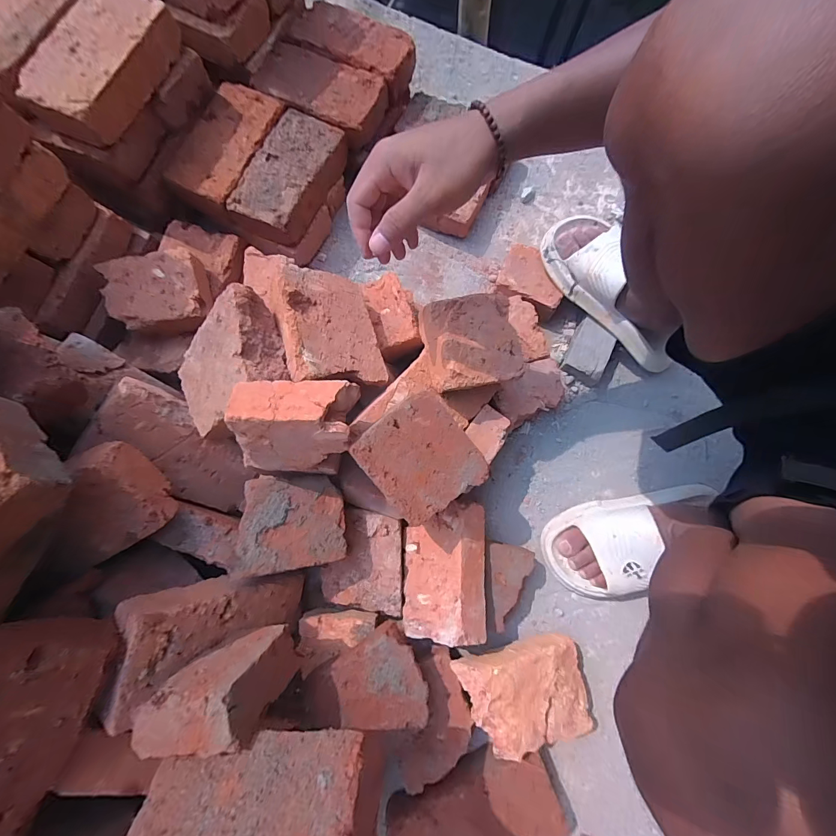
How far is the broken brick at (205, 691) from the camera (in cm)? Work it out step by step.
Endpoints: (131, 747), (299, 662)
Actual size ~ 17.8 cm
Apparent size = sqrt((299 - 131)**2 + (747 - 662)**2) = 188 px
Focal length ~ 370 px
Depth = focal length * actual size / apparent size = 370 * 17.8 / 188 = 35.0 cm
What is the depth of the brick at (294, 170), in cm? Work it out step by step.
Endpoints: (327, 124), (251, 235)
Actual size ~ 20.5 cm
Apparent size = sqrt((327 - 251)**2 + (235 - 124)**2) = 135 px
Depth = focal length * actual size / apparent size = 370 * 20.5 / 135 = 56.2 cm
